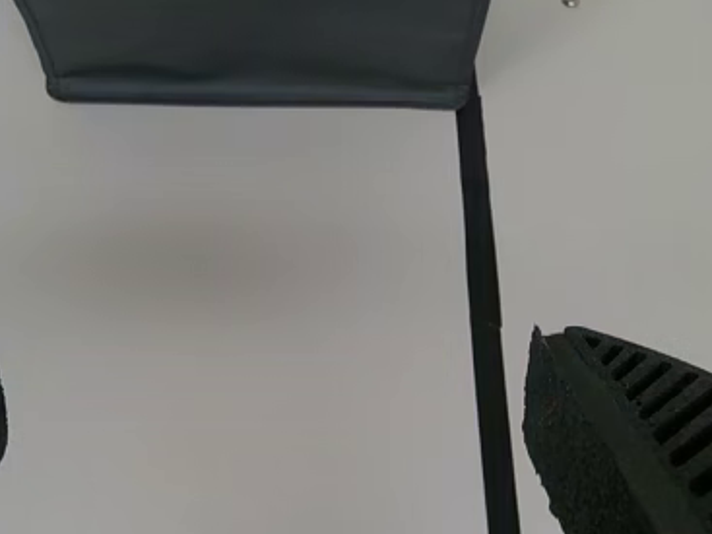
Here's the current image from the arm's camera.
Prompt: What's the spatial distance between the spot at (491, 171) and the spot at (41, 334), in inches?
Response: 12.2 in

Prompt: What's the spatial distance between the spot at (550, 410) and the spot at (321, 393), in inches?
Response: 13.8 in

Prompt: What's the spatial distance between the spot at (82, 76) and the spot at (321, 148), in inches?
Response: 6.9 in

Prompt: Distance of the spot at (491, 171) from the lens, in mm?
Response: 526 mm

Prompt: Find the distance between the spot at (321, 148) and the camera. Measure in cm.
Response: 52.8 cm

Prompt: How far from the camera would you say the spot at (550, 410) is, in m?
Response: 0.106 m

